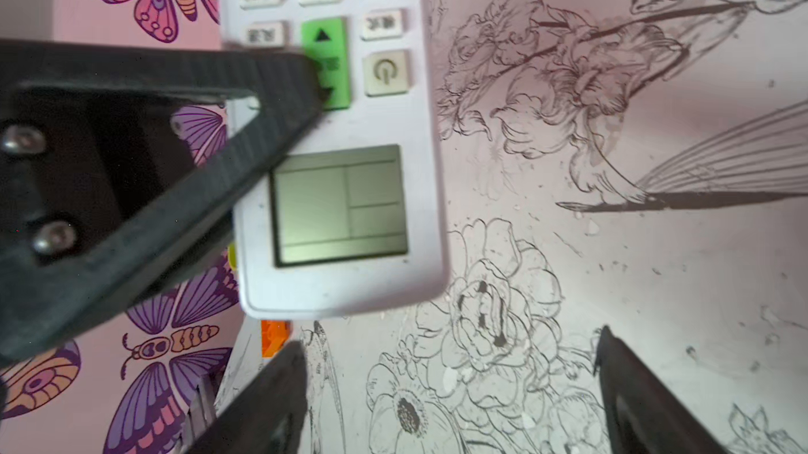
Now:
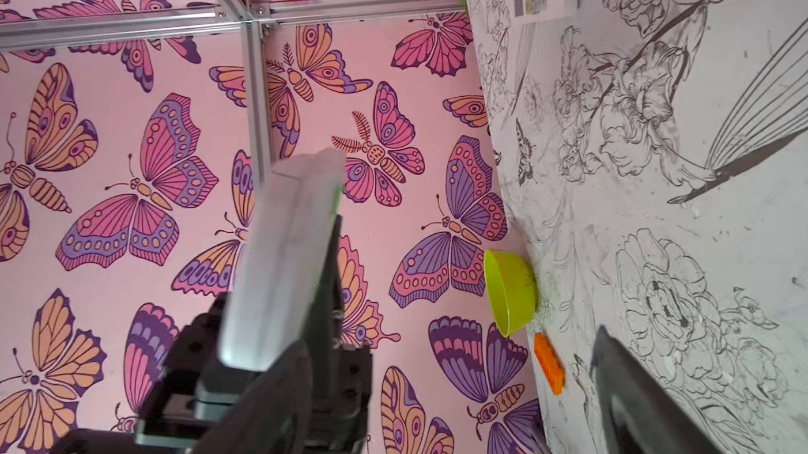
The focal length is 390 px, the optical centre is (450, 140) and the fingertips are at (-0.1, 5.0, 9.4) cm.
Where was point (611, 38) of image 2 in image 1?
out of view
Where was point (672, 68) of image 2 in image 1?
[655, 61]
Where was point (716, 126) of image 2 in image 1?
[679, 146]
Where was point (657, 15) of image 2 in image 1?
out of view
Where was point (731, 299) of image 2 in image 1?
[585, 340]
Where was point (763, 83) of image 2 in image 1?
[779, 124]
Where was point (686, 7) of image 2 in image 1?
[716, 2]
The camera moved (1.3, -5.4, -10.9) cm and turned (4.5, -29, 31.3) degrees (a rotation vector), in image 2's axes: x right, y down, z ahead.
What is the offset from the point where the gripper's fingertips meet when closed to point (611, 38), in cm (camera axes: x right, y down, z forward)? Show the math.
Match in image 1: out of view, so can't triangulate
Depth by eye ≈ 29.9 cm
Right of the camera ≈ 12.3 cm
Down from the camera ≈ -7.3 cm
Offset = (right, down, depth) - fingertips = (12.3, -7.3, 29.9) - (-0.1, 5.0, 9.4) = (12.4, -12.3, 20.5) cm
Between the fingers? no
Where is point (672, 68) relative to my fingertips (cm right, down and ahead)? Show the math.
Match in image 1: (655, 61)
Lens distortion: small
With the camera's turn undone = (655, 61) rotated by (-4.5, 29, -31.3) degrees = (889, -147)
Disparity in x = 889 - 672 = 217 px
Pixels from centre = 889 - 450 = 439 px
Depth = (focal length × move right - pixels from centre × move ahead) / disparity = (390 × 1.3 - 439 × (-10.9)) / 217 = (507 - (-4785.1)) / 217 = 5292.1 / 217 = 24.4 cm
Right of the camera ≈ 13.9 cm
Down from the camera ≈ -4.3 cm
Offset = (right, down, depth) - fingertips = (13.9, -4.3, 24.4) - (-0.1, 5.0, 9.4) = (14.0, -9.3, 15.0) cm
Between the fingers? no
